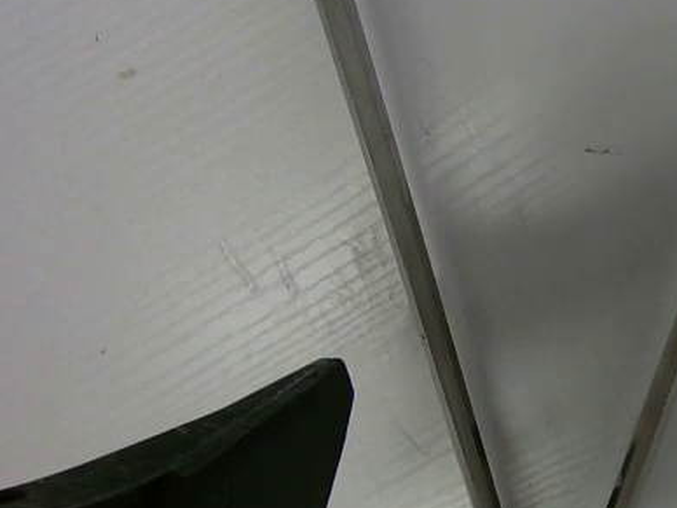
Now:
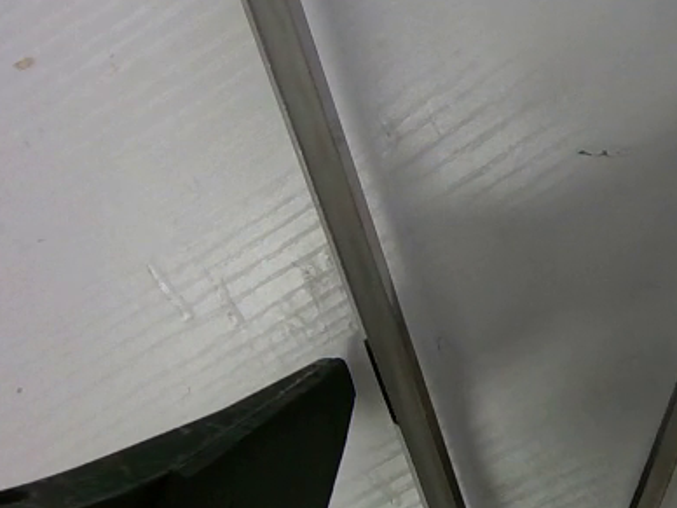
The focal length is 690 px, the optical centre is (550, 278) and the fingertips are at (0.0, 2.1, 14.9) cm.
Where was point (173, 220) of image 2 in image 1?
[244, 205]
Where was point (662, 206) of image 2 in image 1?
[653, 196]
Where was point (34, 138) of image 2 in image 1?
[130, 135]
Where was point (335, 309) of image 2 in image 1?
[378, 281]
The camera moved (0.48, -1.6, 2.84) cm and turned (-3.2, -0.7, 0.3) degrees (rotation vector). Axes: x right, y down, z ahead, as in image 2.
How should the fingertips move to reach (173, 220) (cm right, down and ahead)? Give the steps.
In image 1: (244, 205)
Lens distortion: small
With the camera's turn undone = (244, 205) rotated by (3.2, 0.7, -0.3) degrees = (251, 168)
Shift in x = 251 - 173 = 78 px
Pixels from centre = 251 - 550 = -299 px
Depth = (focal length * move right - pixels from centre * move ahead) / shift = (690 * 0.48 - (-299) * 2.84) / 78 = (331.2 - (-849.16)) / 78 = 1180.36 / 78 = 15.1 cm
Right of the camera = (x - centre x) * depth / focal length = (173 - 550) * 15.1 / 690 = -8.3 cm
Down from the camera = (y - centre y) * depth / focal length = (220 - 278) * 15.1 / 690 = -1.3 cm
Offset = (right, down, depth) - fingertips = (-8.3, -1.3, 15.1) - (0.0, 2.1, 14.9) = (-8.3, -3.4, 0.2) cm
Between the fingers? no
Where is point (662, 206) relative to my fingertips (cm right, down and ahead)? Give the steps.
In image 1: (653, 196)
Lens distortion: small
With the camera's turn undone = (653, 196) rotated by (3.2, 0.7, -0.3) degrees = (662, 156)
Shift in y = 156 - 206 = -50 px
Pixels from centre = 156 - 278 = -122 px
Depth = (focal length * move down - pixels from centre * move ahead) / shift = (690 * (-1.6) - (-122) * 2.84) / (-50) = (-1104 - (-346.48)) / (-50) = -757.52 / (-50) = 15.2 cm
Right of the camera = (x - centre x) * depth / focal length = (662 - 550) * 15.2 / 690 = 2.5 cm
Down from the camera = (y - centre y) * depth / focal length = (206 - 278) * 15.2 / 690 = -1.6 cm
Offset = (right, down, depth) - fingertips = (2.5, -1.6, 15.2) - (0.0, 2.1, 14.9) = (2.5, -3.7, 0.3) cm
Between the fingers? no
